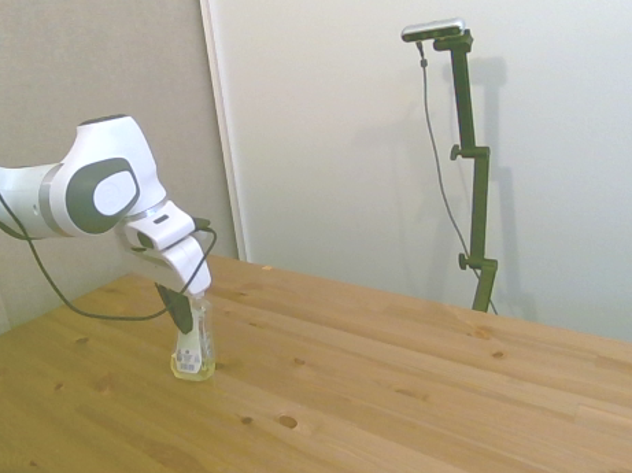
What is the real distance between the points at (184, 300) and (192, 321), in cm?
4.4
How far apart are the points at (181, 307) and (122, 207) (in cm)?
21.7
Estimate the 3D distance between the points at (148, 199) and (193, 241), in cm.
8.4
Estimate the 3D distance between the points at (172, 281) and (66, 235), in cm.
16.1
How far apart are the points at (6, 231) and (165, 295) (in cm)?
24.2
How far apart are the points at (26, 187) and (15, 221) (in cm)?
4.9
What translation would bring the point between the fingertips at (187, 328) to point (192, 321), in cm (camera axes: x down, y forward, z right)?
-1.2, -0.5, 0.9
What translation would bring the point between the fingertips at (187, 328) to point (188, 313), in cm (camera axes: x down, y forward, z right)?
-2.7, -1.6, 0.4
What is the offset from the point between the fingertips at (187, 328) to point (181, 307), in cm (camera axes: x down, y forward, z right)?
-3.8, -2.8, -0.4
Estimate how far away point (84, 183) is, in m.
0.632
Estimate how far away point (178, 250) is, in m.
0.714
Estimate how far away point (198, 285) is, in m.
0.725
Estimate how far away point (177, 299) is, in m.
0.803
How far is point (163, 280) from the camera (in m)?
0.773
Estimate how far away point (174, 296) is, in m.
0.798
